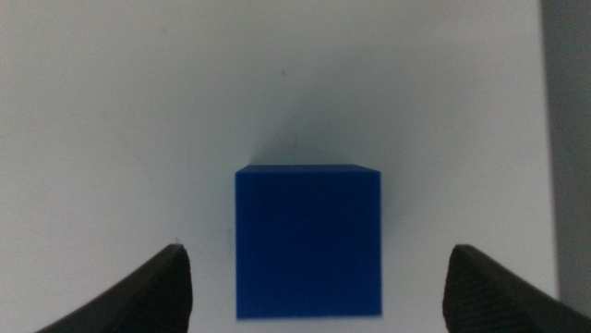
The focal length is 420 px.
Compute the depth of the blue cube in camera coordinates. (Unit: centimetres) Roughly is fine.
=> About 13 centimetres
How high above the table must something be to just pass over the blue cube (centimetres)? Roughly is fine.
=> About 6 centimetres
